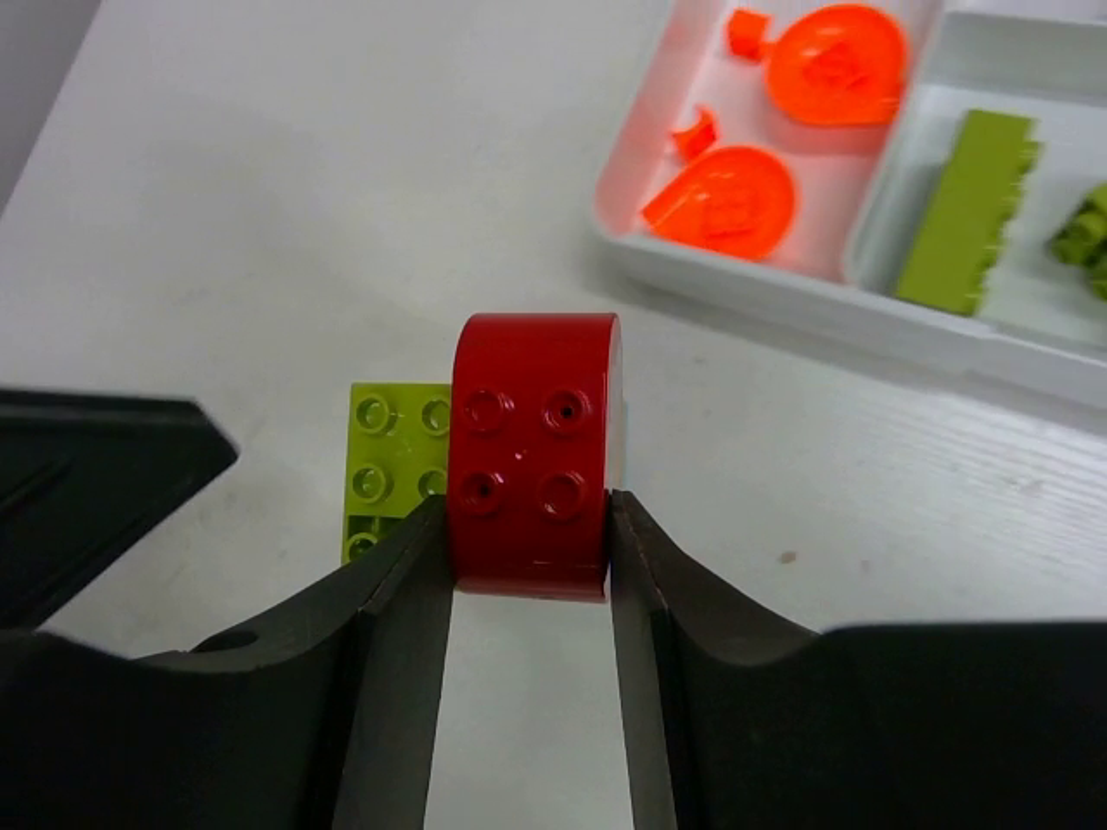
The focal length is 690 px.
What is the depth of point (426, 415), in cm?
15.5
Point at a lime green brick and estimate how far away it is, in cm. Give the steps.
Location: (978, 194)
Opposite edges: (933, 306), (1008, 116)
Size in the image = √((1008 - 933)² + (306 - 116)²) = 204 px
True size ≈ 6.2 cm
Distance from the camera = focal length × true size / size in the image = 690 × 6.2 / 204 = 21.0 cm
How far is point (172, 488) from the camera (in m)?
0.16
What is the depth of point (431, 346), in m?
0.30
